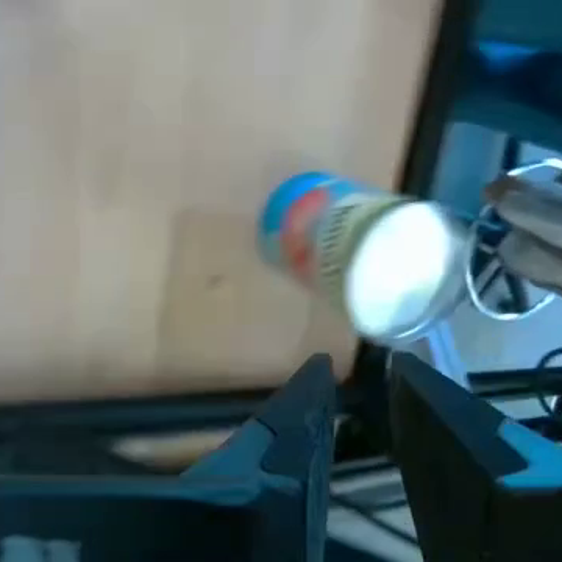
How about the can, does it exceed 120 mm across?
no

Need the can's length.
approximately 114 mm

